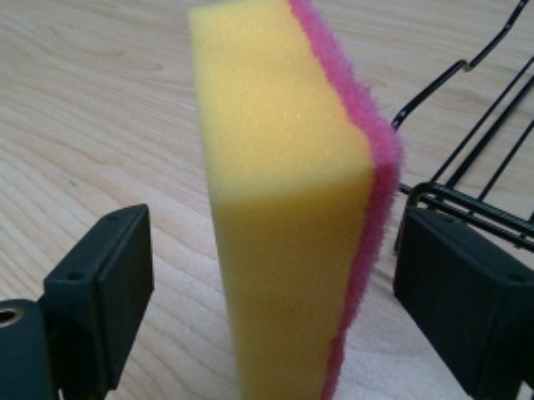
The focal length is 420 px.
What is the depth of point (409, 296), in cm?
9.7
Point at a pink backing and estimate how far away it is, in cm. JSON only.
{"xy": [355, 96], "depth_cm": 7.1}
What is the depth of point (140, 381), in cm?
15.1
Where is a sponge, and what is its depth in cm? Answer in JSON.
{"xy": [302, 153], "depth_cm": 6.3}
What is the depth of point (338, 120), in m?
0.066
